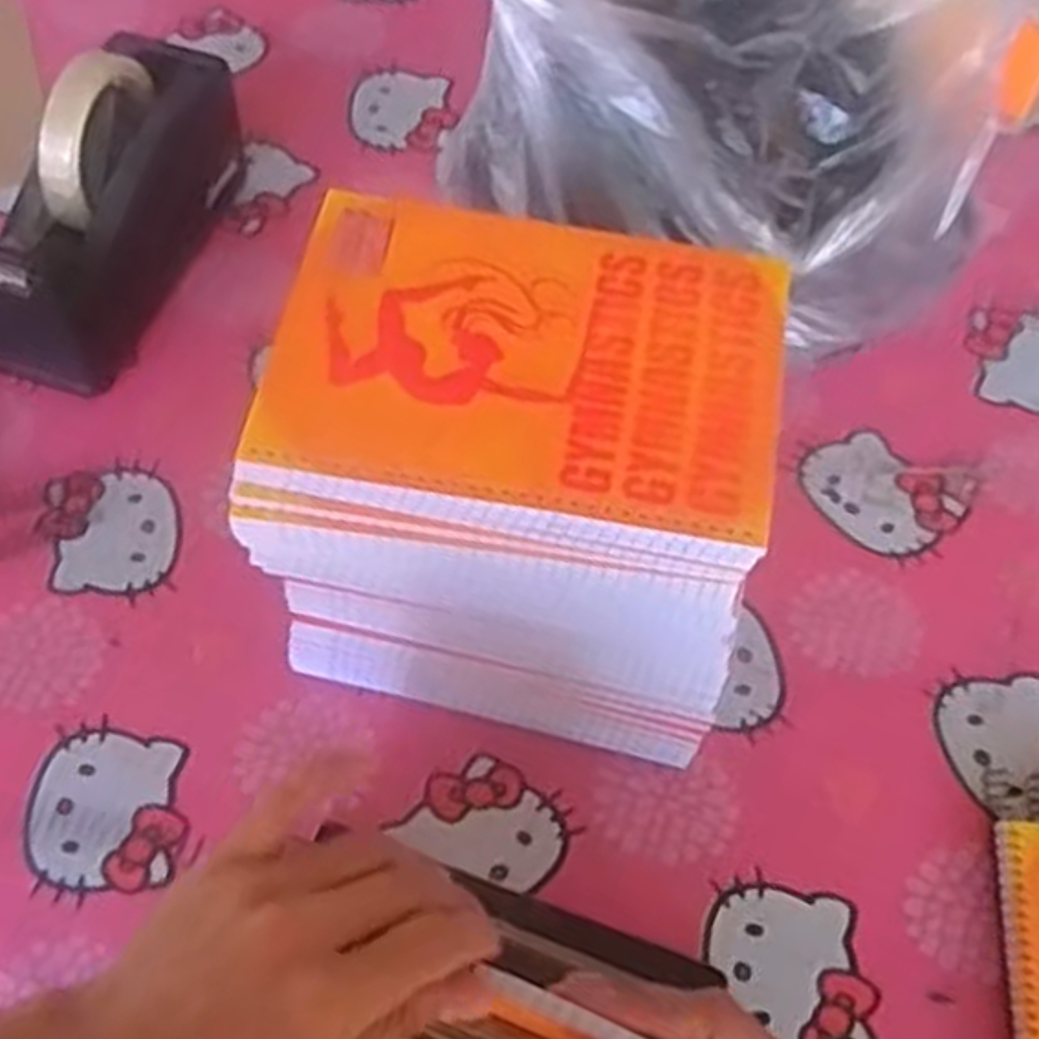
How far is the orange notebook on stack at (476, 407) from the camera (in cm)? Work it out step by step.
Endpoints: (269, 344), (781, 428)
True size ≈ 20.5 cm
Size in the image = √((781 − 269)² + (428 − 344)²) = 519 px
Focal length ≈ 1320 px
Depth = focal length × true size / size in the image = 1320 × 20.5 / 519 = 52.1 cm
